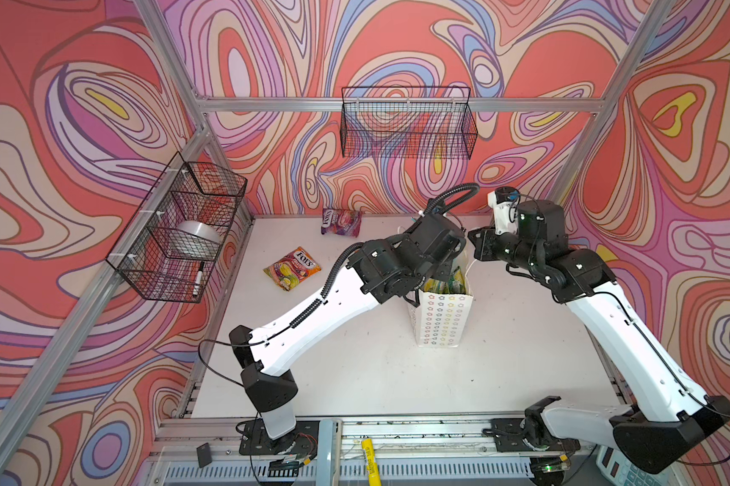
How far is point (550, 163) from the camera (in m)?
1.115
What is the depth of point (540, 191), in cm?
121.3
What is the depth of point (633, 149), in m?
0.839
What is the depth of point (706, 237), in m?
0.645
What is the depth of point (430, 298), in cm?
71.1
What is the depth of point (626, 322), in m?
0.431
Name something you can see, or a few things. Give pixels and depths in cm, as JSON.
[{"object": "purple Fox's candy bag", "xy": [350, 224], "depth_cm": 117.5}]
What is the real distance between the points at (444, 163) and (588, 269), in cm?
73.7
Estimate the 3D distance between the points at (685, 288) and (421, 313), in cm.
58.2
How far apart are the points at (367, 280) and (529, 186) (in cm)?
99.2
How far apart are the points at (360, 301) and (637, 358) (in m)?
0.375
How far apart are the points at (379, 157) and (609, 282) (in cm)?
81.3
